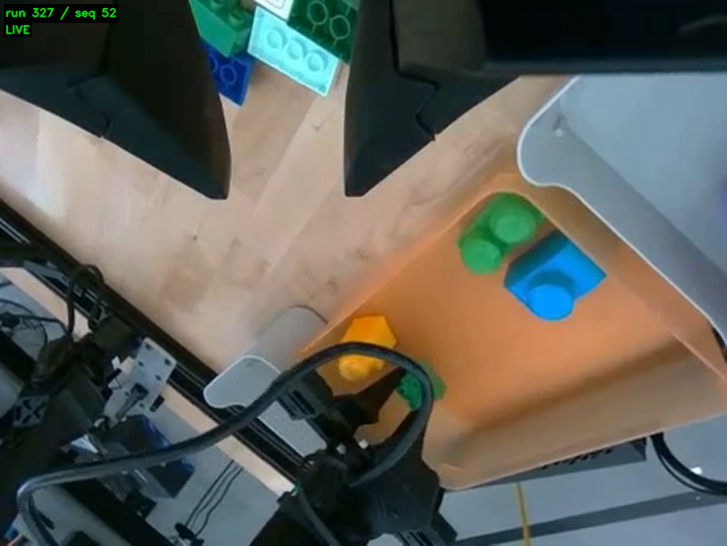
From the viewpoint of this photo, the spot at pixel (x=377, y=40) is 6.9 cm away.
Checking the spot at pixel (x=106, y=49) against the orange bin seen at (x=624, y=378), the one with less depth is the spot at pixel (x=106, y=49).
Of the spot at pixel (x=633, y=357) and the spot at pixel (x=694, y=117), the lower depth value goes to the spot at pixel (x=694, y=117).
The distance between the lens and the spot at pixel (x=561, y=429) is 37.8 cm.
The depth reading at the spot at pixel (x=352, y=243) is 40.8 cm.
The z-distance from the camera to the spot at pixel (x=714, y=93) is 25.4 cm.
